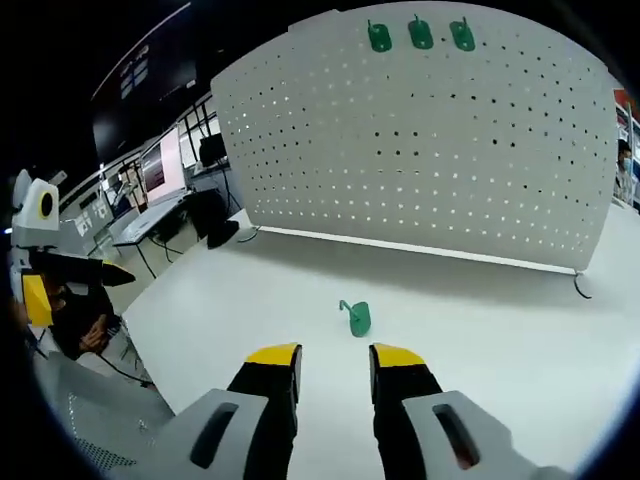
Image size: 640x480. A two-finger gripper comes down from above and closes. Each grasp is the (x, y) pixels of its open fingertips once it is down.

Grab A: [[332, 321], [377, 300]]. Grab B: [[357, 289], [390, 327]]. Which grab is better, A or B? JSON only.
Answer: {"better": "A", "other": "slips"}

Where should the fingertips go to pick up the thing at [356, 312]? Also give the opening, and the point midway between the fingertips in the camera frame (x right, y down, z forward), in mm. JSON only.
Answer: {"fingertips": [[325, 308], [388, 319]], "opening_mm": 78, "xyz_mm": [27, 80, 240]}

